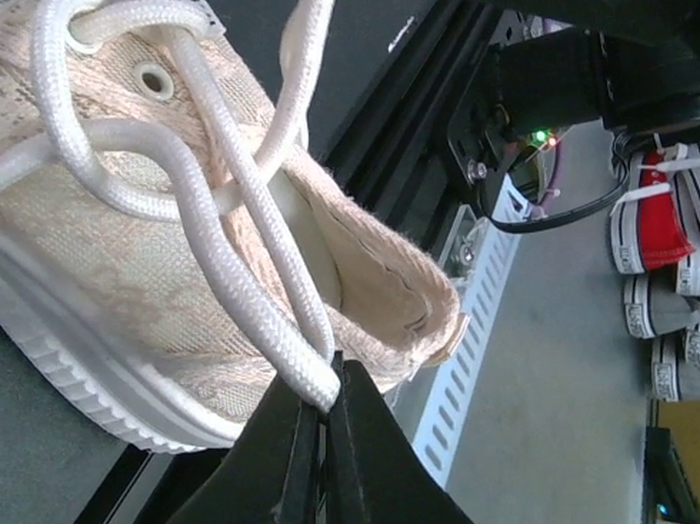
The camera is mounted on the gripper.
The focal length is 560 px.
Query: Along the viewing direction, how far away is the shoe at column 40, row 43 (centimetres)? A rough figure will do. Number only.
Result: 8
Query: Compute the up-down displacement of the shoe at column 40, row 43 from the gripper's pointing axis in the gripper's frame. Use centimetres. A rough figure will do.
Result: up by 6
Query: Lateral offset, tool tip to the shoe at column 40, row 43 (centimetres)? A rough figure will do.
Result: left by 4
